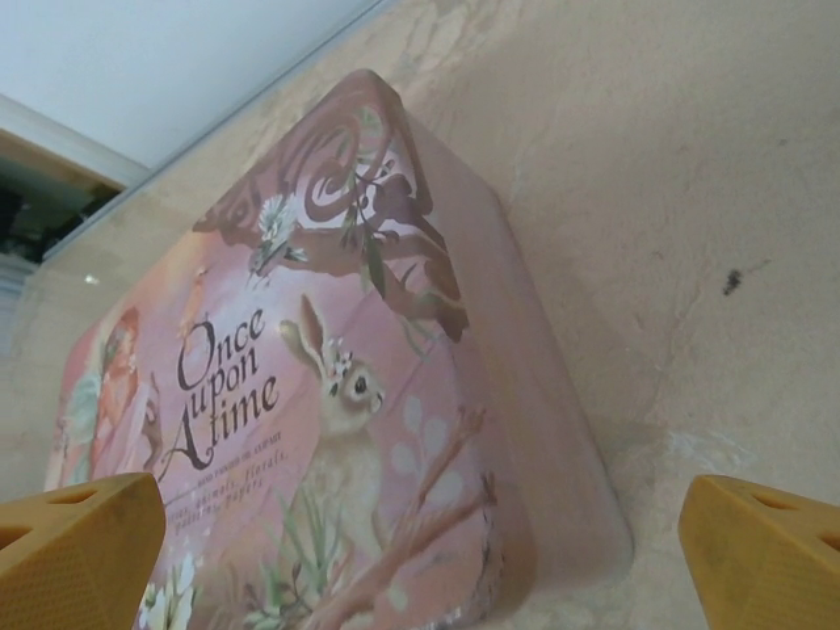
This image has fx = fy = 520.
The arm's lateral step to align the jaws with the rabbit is 19mm left.
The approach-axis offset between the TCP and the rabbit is 27mm.
